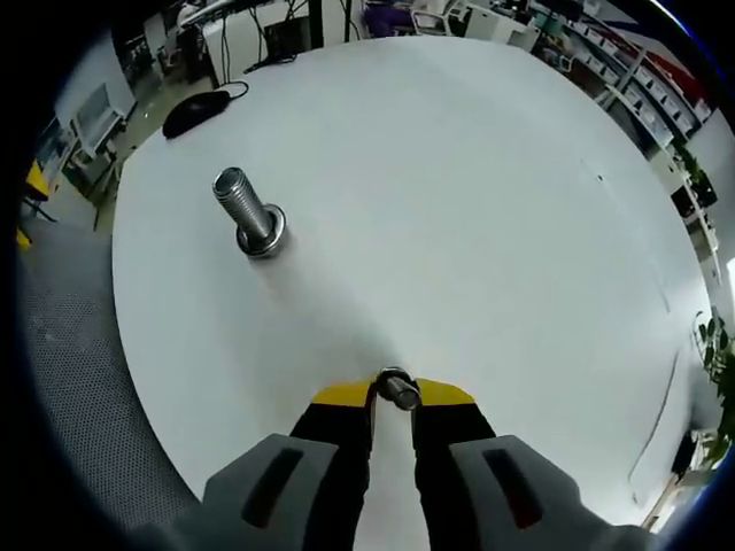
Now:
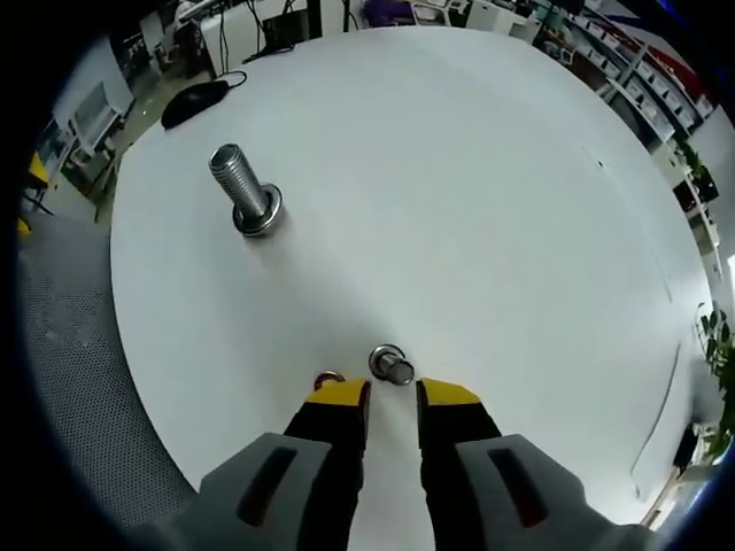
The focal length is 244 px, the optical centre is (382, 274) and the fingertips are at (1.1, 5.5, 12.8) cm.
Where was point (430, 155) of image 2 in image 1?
[431, 172]
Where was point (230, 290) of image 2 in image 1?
[235, 309]
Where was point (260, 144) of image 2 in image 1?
[261, 156]
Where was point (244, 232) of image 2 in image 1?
[248, 253]
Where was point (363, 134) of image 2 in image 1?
[365, 150]
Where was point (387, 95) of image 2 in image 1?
[389, 109]
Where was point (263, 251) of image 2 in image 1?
[268, 272]
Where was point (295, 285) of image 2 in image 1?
[299, 305]
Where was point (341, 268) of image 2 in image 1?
[344, 288]
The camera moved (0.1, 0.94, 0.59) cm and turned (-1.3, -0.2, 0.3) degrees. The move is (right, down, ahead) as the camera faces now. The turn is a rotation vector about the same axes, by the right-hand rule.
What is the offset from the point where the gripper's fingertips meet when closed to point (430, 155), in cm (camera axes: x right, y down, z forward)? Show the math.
Same point in image 1: (431, 172)
Lens distortion: too large to triangulate
Depth ≈ 17.8 cm
Right of the camera ≈ 3.8 cm
Down from the camera ≈ -9.7 cm
From the fingertips = (right, down, depth) - fingertips = (3.8, -9.7, 17.8) - (1.1, 5.5, 12.8) = (2.7, -15.2, 5.0) cm
Between the fingers? no
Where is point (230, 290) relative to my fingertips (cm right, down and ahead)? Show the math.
Same point in image 1: (235, 309)
Lens distortion: too large to triangulate
Depth ≈ 13.6 cm
Right of the camera ≈ -9.9 cm
Down from the camera ≈ 1.1 cm
From the fingertips = (right, down, depth) - fingertips = (-9.9, 1.1, 13.6) - (1.1, 5.5, 12.8) = (-11.0, -4.4, 0.8) cm
Between the fingers? no
